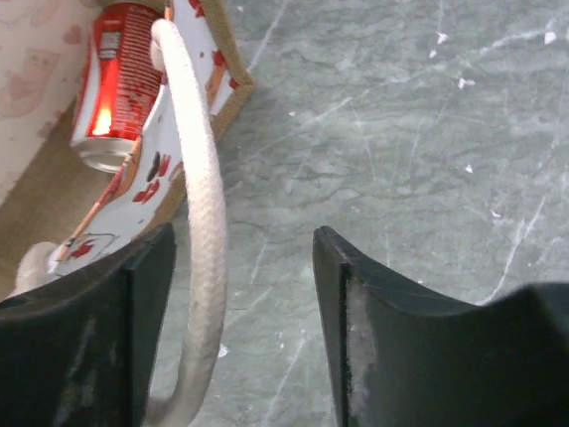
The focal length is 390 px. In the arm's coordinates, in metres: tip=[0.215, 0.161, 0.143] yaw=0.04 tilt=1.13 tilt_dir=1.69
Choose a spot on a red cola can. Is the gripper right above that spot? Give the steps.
Red cola can: at (119, 89)
Going straight down, the gripper lands at: (285, 255)
Gap right in the image ≈ -0.100 m
Gap up in the image ≈ 0.102 m
Image right, in the arm's axes = (cos(yaw), sin(yaw)) = (cos(0.04), sin(0.04)) = (0.999, 0.040)
Image up, in the arm's axes = (-sin(yaw), cos(yaw)) = (-0.040, 0.999)
Move = gap right × image right + gap up × image up = -0.100 × (0.999, 0.040) + 0.102 × (-0.040, 0.999) = (-0.104, 0.098) m
Target = tip + move = (0.215, 0.161) + (-0.104, 0.098) = (0.111, 0.259) m
Length of the move = √((-0.104)² + 0.098²) = 0.143 m
Lined up (within 0.02 m)? 0.143 ≥ 0.02, so no
